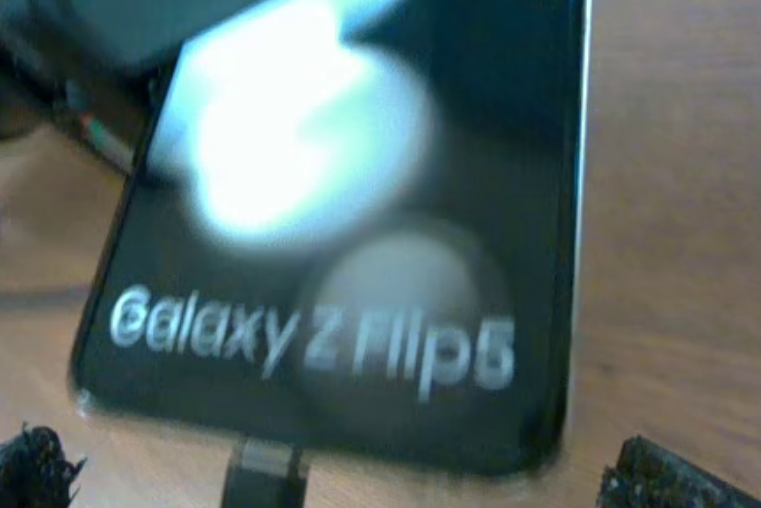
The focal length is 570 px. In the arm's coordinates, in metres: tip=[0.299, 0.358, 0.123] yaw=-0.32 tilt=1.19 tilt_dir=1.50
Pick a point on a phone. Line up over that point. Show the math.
Phone: pixel (332, 309)
Going straight down, the gripper lands at: (342, 462)
Error right in the image ≈ 0.017 m
Error up in the image ≈ 0.007 m
Image right, in the arm's axes = (cos(yaw), sin(yaw)) = (cos(-0.32), sin(-0.32)) = (0.949, -0.315)
Image up, in the arm's axes = (-sin(yaw), cos(yaw)) = (0.315, 0.949)
Move = error right × image right + error up × image up = 0.017 × (0.949, -0.315) + 0.007 × (0.315, 0.949) = (0.018, 0.001) m
Target = tip + move = (0.299, 0.358) + (0.018, 0.001) = (0.317, 0.359) m
Length of the move = √(0.018² + 0.001²) = 0.018 m
Lined up before moving (within 0.02 m)? 0.018 < 0.02, so yes
